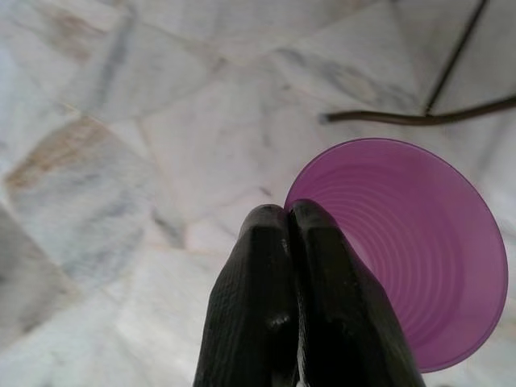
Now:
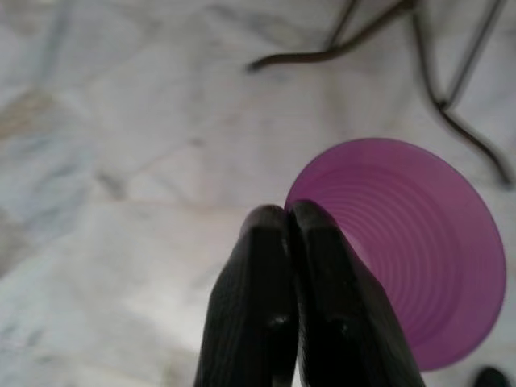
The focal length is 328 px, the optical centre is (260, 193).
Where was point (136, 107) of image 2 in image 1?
[198, 147]
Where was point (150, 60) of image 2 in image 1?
[214, 99]
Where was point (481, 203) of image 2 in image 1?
moved
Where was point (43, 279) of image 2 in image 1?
[85, 330]
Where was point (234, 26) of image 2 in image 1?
[305, 71]
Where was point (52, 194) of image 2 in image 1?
[100, 236]
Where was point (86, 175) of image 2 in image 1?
[140, 217]
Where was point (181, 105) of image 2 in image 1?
[247, 149]
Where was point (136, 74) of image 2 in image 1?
[199, 112]
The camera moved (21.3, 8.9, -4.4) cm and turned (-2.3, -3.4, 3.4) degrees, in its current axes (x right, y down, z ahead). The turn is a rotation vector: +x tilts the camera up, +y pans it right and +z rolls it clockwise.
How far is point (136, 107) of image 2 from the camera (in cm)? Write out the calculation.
In image 1: (198, 147)
Lens distortion: small
Corrected for the turn = (198, 147) rotated by (2.3, 3.4, -3.4) degrees = (215, 137)
Shift in x = 215 - 136 = 79 px
Pixels from centre = 215 - 260 = -45 px
Depth = (focal length · move right - pixels from centre · move ahead) / shift = (328 · 21.3 - (-45) · (-4.4)) / 79 = (6986.4 - 198) / 79 = 6788.4 / 79 = 85.9 cm
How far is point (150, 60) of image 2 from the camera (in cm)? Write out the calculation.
In image 1: (214, 99)
Lens distortion: small
Corrected for the turn = (214, 99) rotated by (2.3, 3.4, -3.4) degrees = (227, 88)
Shift in x = 227 - 150 = 77 px
Pixels from centre = 227 - 260 = -33 px
Depth = (focal length · move right - pixels from centre · move ahead) / shift = (328 · 21.3 - (-33) · (-4.4)) / 77 = (6986.4 - 145.2) / 77 = 6841.2 / 77 = 88.8 cm
